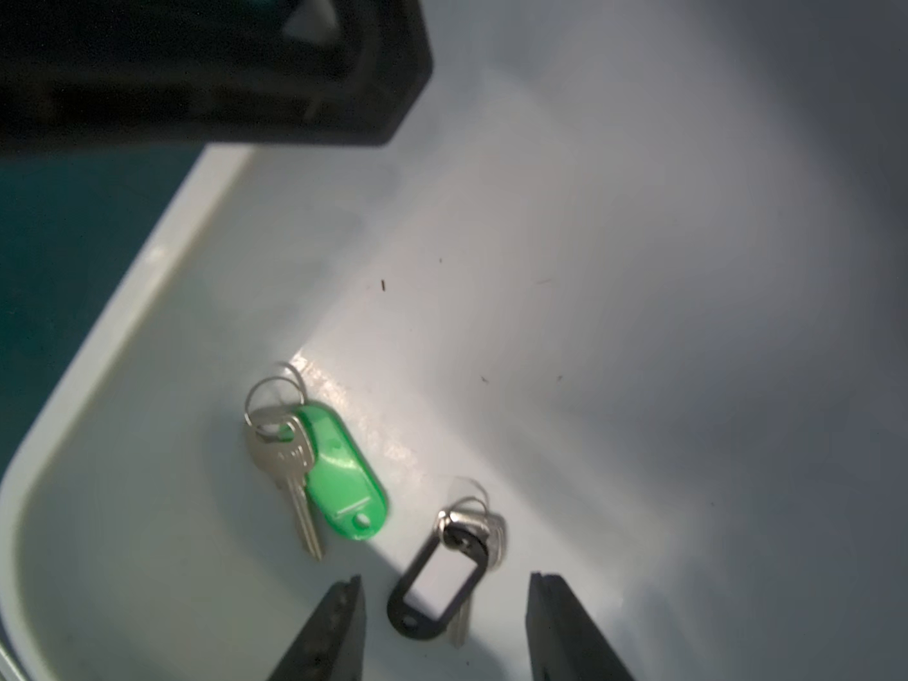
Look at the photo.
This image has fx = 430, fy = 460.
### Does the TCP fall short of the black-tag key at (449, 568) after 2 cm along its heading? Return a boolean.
true

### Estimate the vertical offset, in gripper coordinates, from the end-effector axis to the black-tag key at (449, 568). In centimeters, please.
Move 4.0 cm down.

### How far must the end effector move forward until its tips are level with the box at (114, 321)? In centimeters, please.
0.6 cm or so.

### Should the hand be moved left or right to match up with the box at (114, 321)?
left

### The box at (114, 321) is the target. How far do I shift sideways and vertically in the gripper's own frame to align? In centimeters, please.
Move 5.8 cm left and 6.3 cm up.

